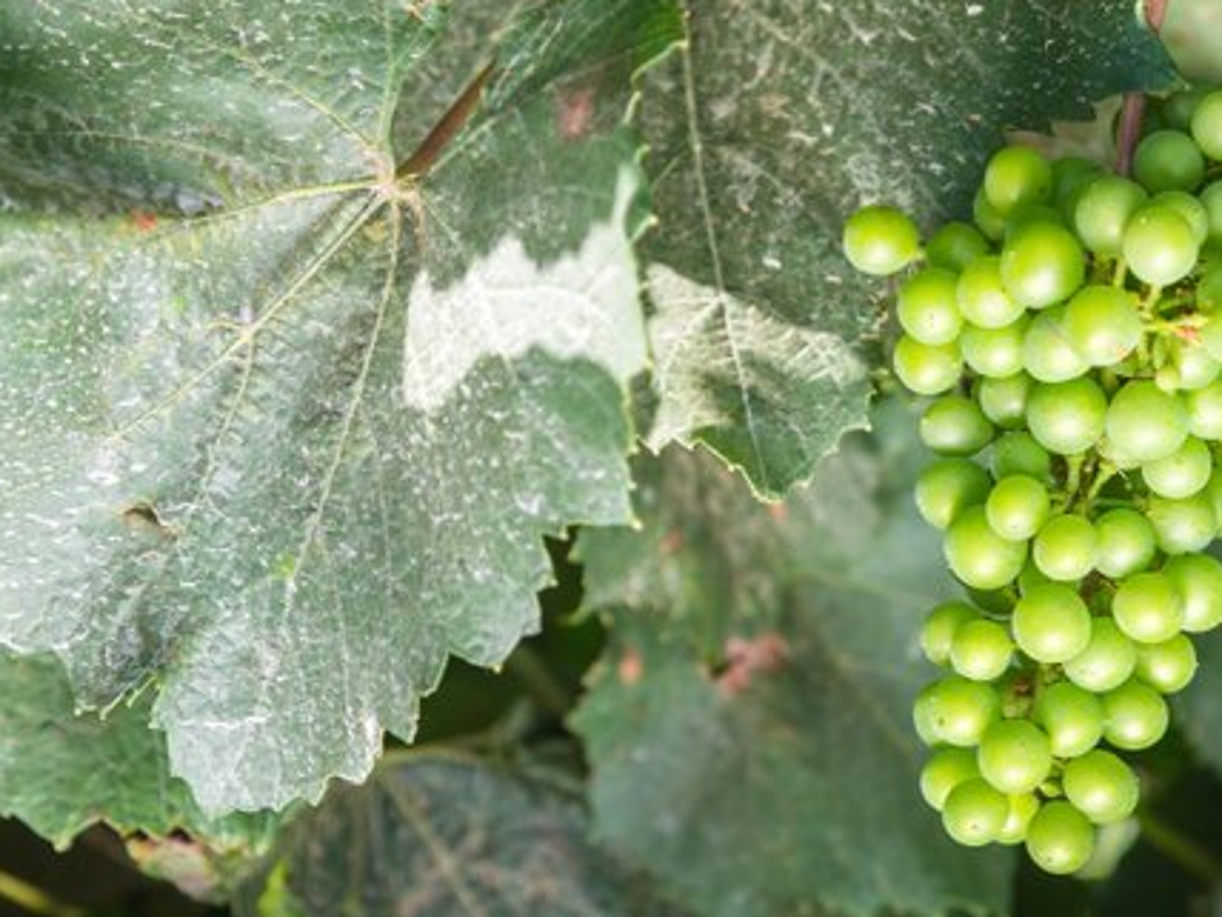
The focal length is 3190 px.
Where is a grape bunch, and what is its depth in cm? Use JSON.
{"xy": [1103, 438], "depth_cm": 51.8}
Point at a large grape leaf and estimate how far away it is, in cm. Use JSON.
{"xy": [252, 341], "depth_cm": 54.1}
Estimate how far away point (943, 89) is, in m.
0.547
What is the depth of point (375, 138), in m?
0.543
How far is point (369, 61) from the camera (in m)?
0.538
